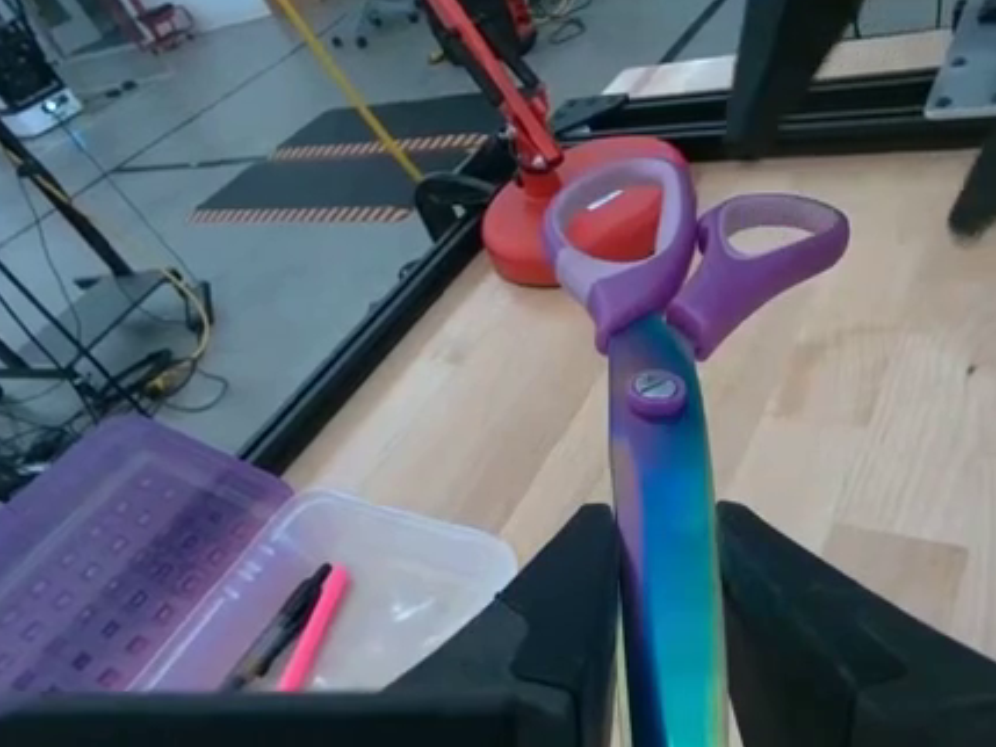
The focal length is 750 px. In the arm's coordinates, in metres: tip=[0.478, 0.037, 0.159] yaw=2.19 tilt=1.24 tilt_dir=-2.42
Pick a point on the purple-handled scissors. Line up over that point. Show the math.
Purple-handled scissors: at (667, 318)
Going straight down, the gripper lands at: (667, 540)
Error right in the image ≈ 0.004 m
Error up in the image ≈ 0.052 m
Image right, in the arm's axes = (cos(yaw), sin(yaw)) = (cos(2.19), sin(2.19)) = (-0.580, 0.814)
Image up, in the arm's axes = (-sin(yaw), cos(yaw)) = (-0.814, -0.580)
Move = error right · image right + error up · image up = 0.004 · (-0.580, 0.814) + 0.052 · (-0.814, -0.580) = (-0.045, -0.027) m
New position = tip + move = (0.478, 0.037) + (-0.045, -0.027) = (0.433, 0.010) m
Length of the move = √((-0.045)² + (-0.027)²) = 0.052 m
Lined up before moving (within 0.02 m)? 0.052 ≥ 0.02, so no
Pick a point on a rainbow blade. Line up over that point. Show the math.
Rainbow blade: at (662, 448)
Going straight down, the gripper lands at: (667, 540)
Error right in the image ≈ 0.002 m
Error up in the image ≈ 0.010 m
Image right, in the arm's axes = (cos(yaw), sin(yaw)) = (cos(2.19), sin(2.19)) = (-0.580, 0.814)
Image up, in the arm's axes = (-sin(yaw), cos(yaw)) = (-0.814, -0.580)
Move = error right · image right + error up · image up = 0.002 · (-0.580, 0.814) + 0.010 · (-0.814, -0.580) = (-0.009, -0.004) m
New position = tip + move = (0.478, 0.037) + (-0.009, -0.004) = (0.469, 0.033) m
Length of the move = √((-0.009)² + (-0.004)²) = 0.010 m
Lined up before moving (within 0.02 m)? 0.010 < 0.02, so yes
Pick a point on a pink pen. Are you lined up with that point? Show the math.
Pink pen: at (330, 592)
Going straight down, the gripper lands at: (667, 540)
Error right in the image ≈ -0.179 m
Error up in the image ≈ 0.133 m, after correcting for the viewing angle (in raw pixels, the point is below the landing spot)
Image right, in the arm's axes = (cos(yaw), sin(yaw)) = (cos(2.19), sin(2.19)) = (-0.580, 0.814)
Image up, in the arm's axes = (-sin(yaw), cos(yaw)) = (-0.814, -0.580)
Move = error right · image right + error up · image up = -0.179 · (-0.580, 0.814) + 0.133 · (-0.814, -0.580) = (-0.004, -0.223) m
New position = tip + move = (0.478, 0.037) + (-0.004, -0.223) = (0.474, -0.186) m
Length of the move = √((-0.004)² + (-0.223)²) = 0.223 m
Lined up (within 0.02 m)? 0.223 ≥ 0.02, so no
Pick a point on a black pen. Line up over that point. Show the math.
Black pen: at (284, 625)
Going straight down, the gripper lands at: (667, 540)
Error right in the image ≈ -0.199 m
Error up in the image ≈ 0.119 m, after correcting for the viewing angle (in raw pixels, the point is below the landing spot)
Image right, in the arm's axes = (cos(yaw), sin(yaw)) = (cos(2.19), sin(2.19)) = (-0.580, 0.814)
Image up, in the arm's axes = (-sin(yaw), cos(yaw)) = (-0.814, -0.580)
Move = error right · image right + error up · image up = -0.199 · (-0.580, 0.814) + 0.119 · (-0.814, -0.580) = (0.019, -0.231) m
New position = tip + move = (0.478, 0.037) + (0.019, -0.231) = (0.497, -0.194) m
Length of the move = √(0.019² + (-0.231)²) = 0.232 m
Lined up before moving (within 0.02 m)? 0.232 ≥ 0.02, so no
